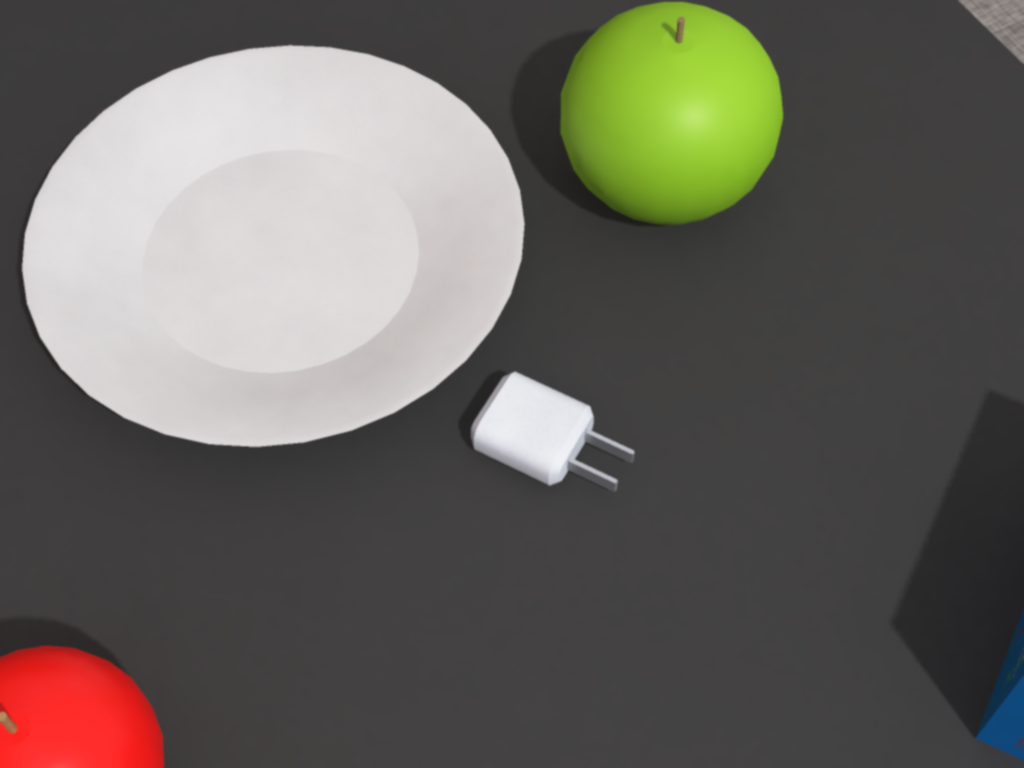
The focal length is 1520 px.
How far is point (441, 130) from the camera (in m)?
0.586
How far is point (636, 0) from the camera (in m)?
0.644
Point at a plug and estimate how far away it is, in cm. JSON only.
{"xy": [540, 432], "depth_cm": 51.4}
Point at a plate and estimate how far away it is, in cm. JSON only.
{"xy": [273, 246], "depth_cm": 57.2}
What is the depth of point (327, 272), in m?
0.566
